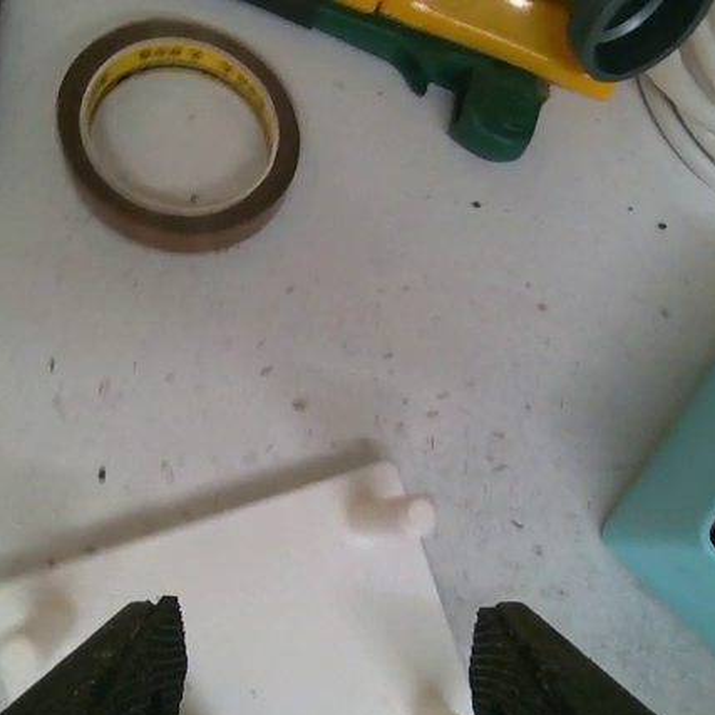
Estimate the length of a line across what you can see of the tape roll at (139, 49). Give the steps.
Physical size: about 9.8 cm
Edges: (67, 163), (292, 107)
Apparent size = sqrt((292 - 67)^2 + (163 - 107)^2) = 232 px
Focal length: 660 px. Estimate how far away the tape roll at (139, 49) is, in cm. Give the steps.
Depth = focal length * physical size / apparent size = 660 * 9.8 / 232 = 27.9 cm
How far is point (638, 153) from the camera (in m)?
0.347
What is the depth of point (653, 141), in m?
0.352
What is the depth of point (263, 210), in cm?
27.0
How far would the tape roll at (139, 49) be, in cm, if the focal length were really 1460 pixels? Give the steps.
Depth = focal length * physical size / apparent size = 1460 * 9.8 / 232 = 61.7 cm
